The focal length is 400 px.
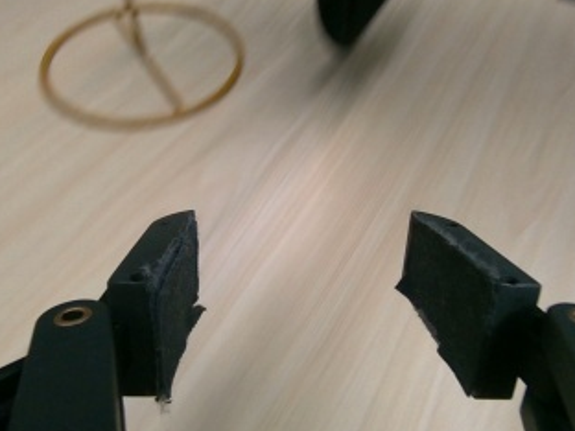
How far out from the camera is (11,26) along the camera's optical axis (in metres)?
0.333

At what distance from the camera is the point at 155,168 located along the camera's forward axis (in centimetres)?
25.4

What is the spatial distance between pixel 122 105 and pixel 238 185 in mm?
113

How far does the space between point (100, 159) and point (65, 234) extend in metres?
0.058

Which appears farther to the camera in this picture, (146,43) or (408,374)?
(146,43)

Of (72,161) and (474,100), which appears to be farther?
(474,100)

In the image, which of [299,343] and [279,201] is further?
[279,201]

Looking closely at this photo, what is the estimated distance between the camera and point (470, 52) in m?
0.340

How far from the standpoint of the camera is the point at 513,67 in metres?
0.331

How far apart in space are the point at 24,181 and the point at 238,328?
16.7 cm

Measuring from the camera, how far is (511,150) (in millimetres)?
280

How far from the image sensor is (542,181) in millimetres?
266

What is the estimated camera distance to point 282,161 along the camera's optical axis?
26.3 centimetres

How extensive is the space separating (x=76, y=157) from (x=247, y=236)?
0.129m

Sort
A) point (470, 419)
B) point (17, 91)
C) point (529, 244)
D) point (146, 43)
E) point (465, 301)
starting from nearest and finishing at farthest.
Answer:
point (465, 301)
point (470, 419)
point (529, 244)
point (17, 91)
point (146, 43)

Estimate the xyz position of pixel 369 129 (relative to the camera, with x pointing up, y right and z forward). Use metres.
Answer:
(0.060, 0.057, 0.284)

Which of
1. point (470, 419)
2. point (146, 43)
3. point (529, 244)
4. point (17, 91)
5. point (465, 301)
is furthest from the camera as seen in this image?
point (146, 43)

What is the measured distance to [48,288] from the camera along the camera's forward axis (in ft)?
0.677

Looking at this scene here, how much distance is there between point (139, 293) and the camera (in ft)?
0.218

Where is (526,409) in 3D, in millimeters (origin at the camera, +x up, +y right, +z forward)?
(-33, 41, 70)

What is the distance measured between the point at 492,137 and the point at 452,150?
0.112 ft

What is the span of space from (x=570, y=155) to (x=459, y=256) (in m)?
0.259

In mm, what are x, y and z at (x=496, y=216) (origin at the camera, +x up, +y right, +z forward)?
(-1, 127, 248)
